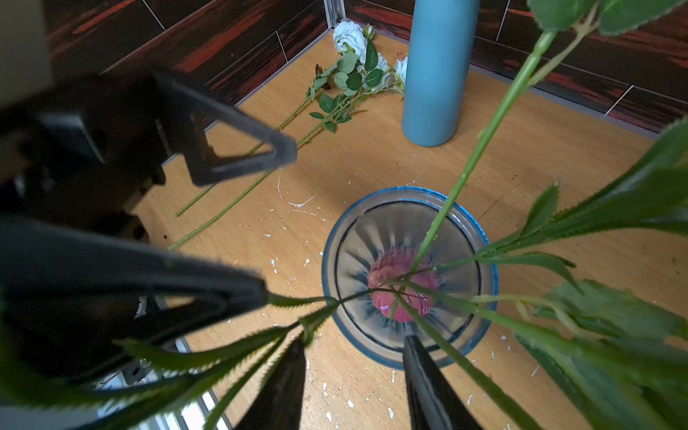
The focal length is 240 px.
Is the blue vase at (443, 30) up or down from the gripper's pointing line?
up

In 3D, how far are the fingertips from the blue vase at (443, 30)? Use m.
0.350 metres

